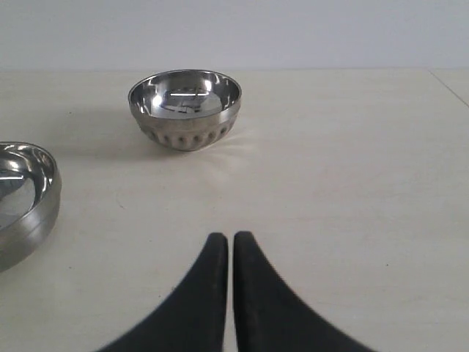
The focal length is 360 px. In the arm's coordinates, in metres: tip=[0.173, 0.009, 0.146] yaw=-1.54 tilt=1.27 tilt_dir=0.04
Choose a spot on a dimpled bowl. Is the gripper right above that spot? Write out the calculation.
Dimpled bowl: at (185, 108)
Where the gripper would land: below the image
Gap right in the image ≈ -0.061 m
Gap up in the image ≈ 0.335 m
Image right, in the arm's axes = (cos(yaw), sin(yaw)) = (cos(-1.54), sin(-1.54)) = (0.031, -1.000)
Image up, in the arm's axes = (-sin(yaw), cos(yaw)) = (1.000, 0.031)
Move = gap right × image right + gap up × image up = -0.061 × (0.031, -1.000) + 0.335 × (1.000, 0.031) = (0.333, 0.071) m
Goal = tip + move = (0.173, 0.009) + (0.333, 0.071) = (0.506, 0.080) m
Distance to move = √(0.333² + 0.071²) = 0.340 m
Lined up (within 0.02 m)? 0.340 ≥ 0.02, so no
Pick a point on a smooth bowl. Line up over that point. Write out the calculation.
Smooth bowl: at (22, 199)
Where the gripper would land: below the image
Gap right in the image ≈ -0.211 m
Gap up in the image ≈ 0.193 m
Image right, in the arm's axes = (cos(yaw), sin(yaw)) = (cos(-1.54), sin(-1.54)) = (0.031, -1.000)
Image up, in the arm's axes = (-sin(yaw), cos(yaw)) = (1.000, 0.031)
Move = gap right × image right + gap up × image up = -0.211 × (0.031, -1.000) + 0.193 × (1.000, 0.031) = (0.186, 0.217) m
Goal = tip + move = (0.173, 0.009) + (0.186, 0.217) = (0.359, 0.226) m
Distance to move = √(0.186² + 0.217²) = 0.286 m
Lined up before the move (within 0.02 m)? 0.286 ≥ 0.02, so no
